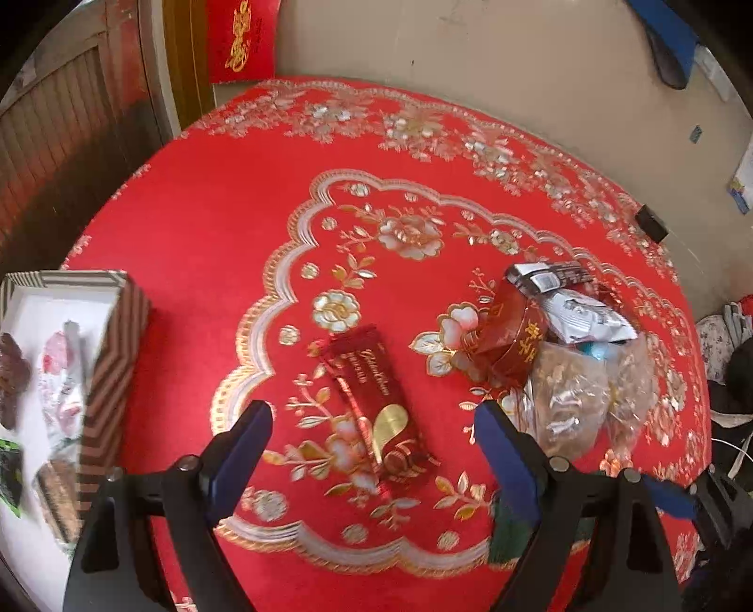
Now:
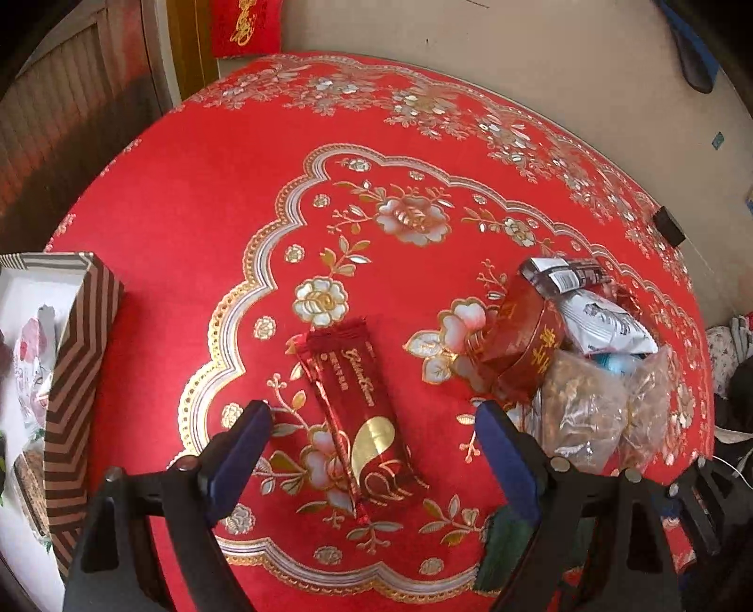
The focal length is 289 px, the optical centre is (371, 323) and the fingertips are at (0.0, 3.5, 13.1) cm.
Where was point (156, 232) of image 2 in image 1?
[176, 253]
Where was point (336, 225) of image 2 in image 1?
[344, 245]
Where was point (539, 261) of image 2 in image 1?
[522, 267]
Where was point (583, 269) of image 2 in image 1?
[563, 270]
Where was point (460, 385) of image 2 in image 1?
[460, 377]
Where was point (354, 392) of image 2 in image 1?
[371, 384]
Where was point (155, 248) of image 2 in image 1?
[177, 267]
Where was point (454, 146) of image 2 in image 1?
[443, 167]
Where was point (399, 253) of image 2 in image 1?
[400, 267]
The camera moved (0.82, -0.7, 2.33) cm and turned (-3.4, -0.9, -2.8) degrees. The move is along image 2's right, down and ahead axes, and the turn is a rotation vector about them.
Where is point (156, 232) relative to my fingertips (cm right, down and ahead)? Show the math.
In image 1: (176, 253)
Lens distortion: too large to triangulate
Depth by eye ≈ 14.3 cm
Right of the camera ≈ -14.1 cm
Down from the camera ≈ -6.0 cm
Offset = (right, down, depth) - fingertips = (-14.1, -6.0, 14.3) - (0.0, 3.5, 13.1) = (-14.1, -9.5, 1.2) cm
If I closed now, would that point be between the fingertips? no
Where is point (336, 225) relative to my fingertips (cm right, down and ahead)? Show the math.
In image 1: (344, 245)
Lens distortion: too large to triangulate
Depth by eye ≈ 16.1 cm
Right of the camera ≈ -2.1 cm
Down from the camera ≈ -5.7 cm
Offset = (right, down, depth) - fingertips = (-2.1, -5.7, 16.1) - (0.0, 3.5, 13.1) = (-2.1, -9.2, 3.0) cm
If I closed now, would that point be between the fingertips? no
